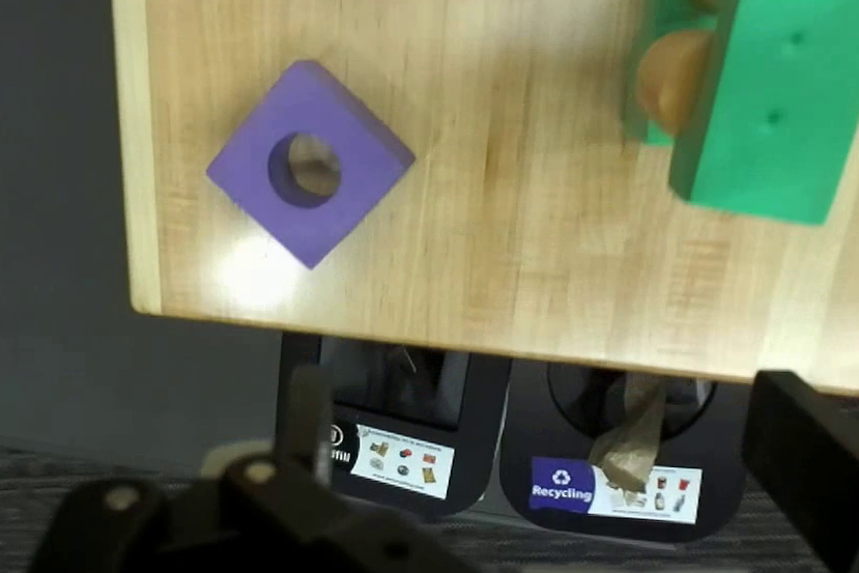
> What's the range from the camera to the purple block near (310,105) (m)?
0.370 m, roughly.
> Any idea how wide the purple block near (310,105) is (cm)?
7.5 cm wide.
